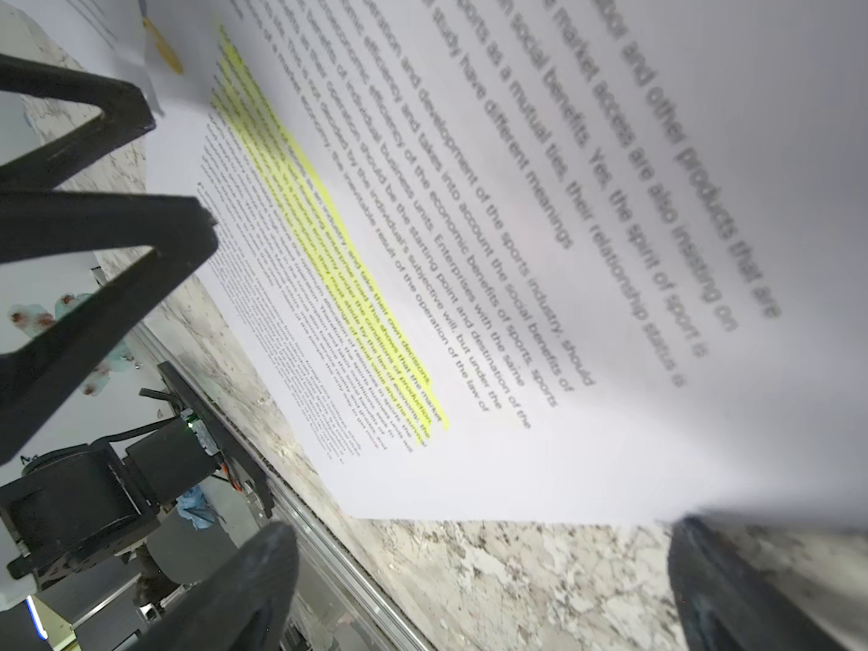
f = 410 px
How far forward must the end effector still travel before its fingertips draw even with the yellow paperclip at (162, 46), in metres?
approximately 0.116 m
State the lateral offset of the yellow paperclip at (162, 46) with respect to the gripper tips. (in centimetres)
11.9 cm left
